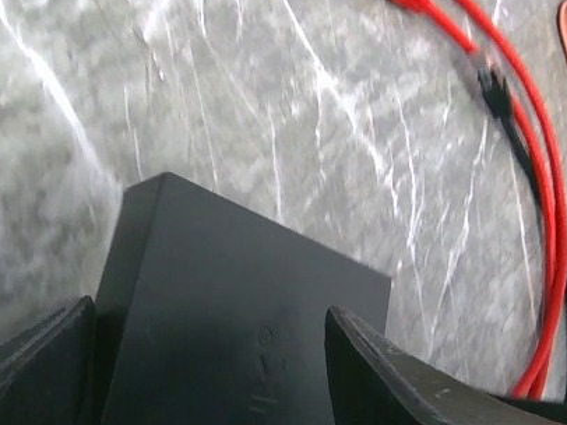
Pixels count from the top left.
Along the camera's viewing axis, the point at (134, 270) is 0.137 m out.
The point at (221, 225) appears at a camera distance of 0.153 m.
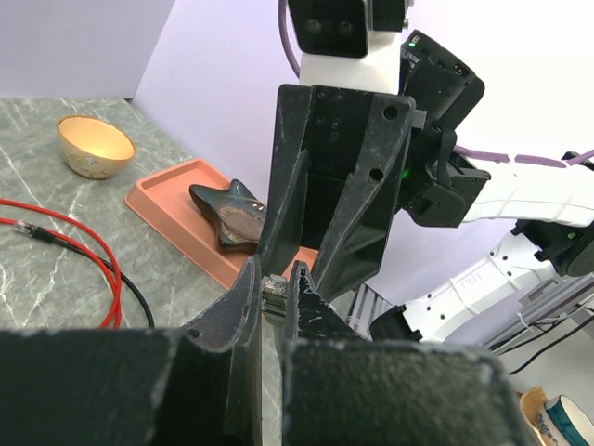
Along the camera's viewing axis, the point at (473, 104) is 0.276 m out.
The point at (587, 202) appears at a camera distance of 0.376 m.
